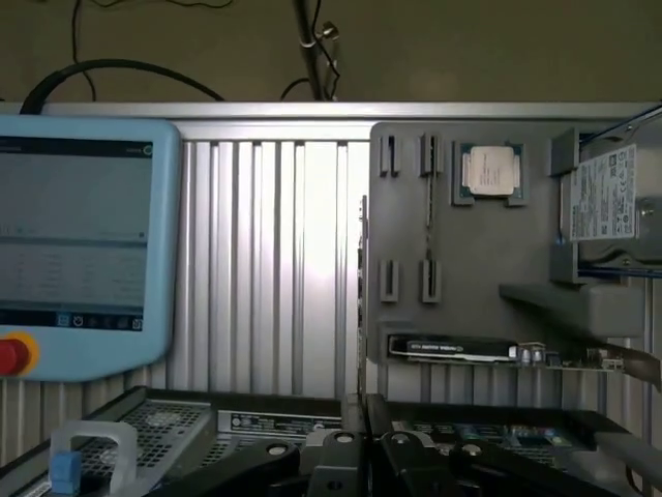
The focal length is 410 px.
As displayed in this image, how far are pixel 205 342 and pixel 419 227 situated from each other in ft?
0.73

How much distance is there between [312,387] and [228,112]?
10.51 inches

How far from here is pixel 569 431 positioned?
337 mm

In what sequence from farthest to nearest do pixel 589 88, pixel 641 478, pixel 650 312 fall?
pixel 589 88 → pixel 650 312 → pixel 641 478

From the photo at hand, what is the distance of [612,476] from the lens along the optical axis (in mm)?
292

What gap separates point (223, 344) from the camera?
0.38 meters

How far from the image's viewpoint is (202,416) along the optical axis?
339 millimetres

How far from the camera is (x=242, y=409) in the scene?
14.18 inches

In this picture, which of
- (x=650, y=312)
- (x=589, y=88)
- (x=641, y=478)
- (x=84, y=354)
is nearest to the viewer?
(x=641, y=478)

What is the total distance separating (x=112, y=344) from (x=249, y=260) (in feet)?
0.45

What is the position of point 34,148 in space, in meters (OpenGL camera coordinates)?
(-0.260, 0.092, -0.354)

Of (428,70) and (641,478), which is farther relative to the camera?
(428,70)

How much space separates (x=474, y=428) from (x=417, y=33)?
1.21 metres

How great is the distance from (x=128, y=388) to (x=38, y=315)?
3.99 inches

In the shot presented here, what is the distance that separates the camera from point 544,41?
48.10 inches

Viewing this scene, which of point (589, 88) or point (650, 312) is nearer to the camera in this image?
point (650, 312)

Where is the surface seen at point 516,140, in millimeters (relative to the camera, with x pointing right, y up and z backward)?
(167, 101, -362)

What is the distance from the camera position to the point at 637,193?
0.26 metres

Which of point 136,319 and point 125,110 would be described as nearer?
point 136,319

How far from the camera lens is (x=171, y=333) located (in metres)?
0.35

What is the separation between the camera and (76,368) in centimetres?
34.2

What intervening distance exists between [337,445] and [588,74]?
1.48 metres

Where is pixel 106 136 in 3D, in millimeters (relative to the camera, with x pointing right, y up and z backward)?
(-193, 101, -348)
